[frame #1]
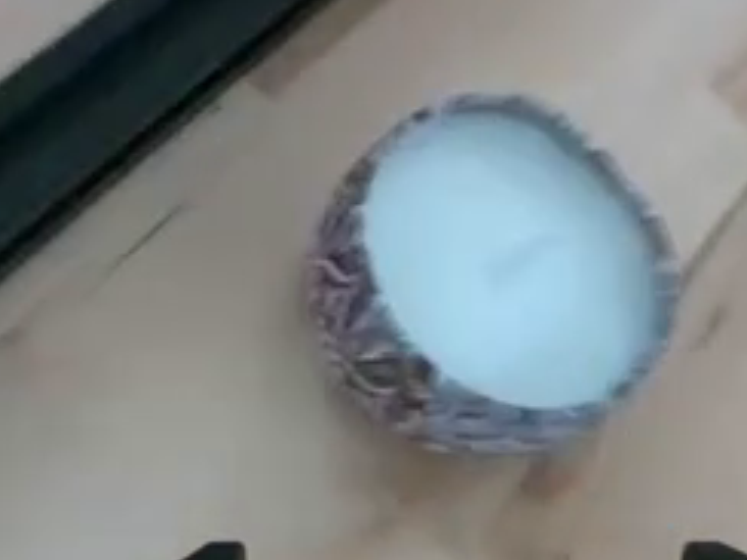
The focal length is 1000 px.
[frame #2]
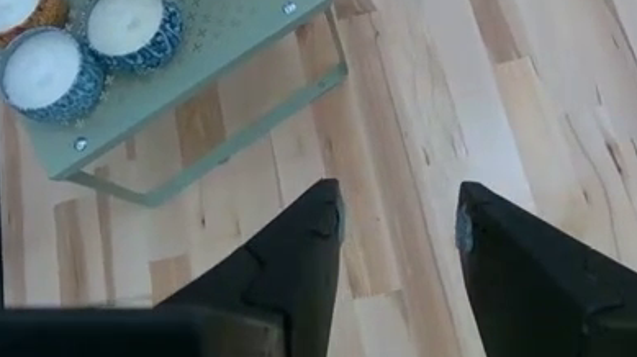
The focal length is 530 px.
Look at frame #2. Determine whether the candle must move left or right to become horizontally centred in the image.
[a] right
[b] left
[a] right
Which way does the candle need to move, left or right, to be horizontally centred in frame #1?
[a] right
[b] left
[b] left
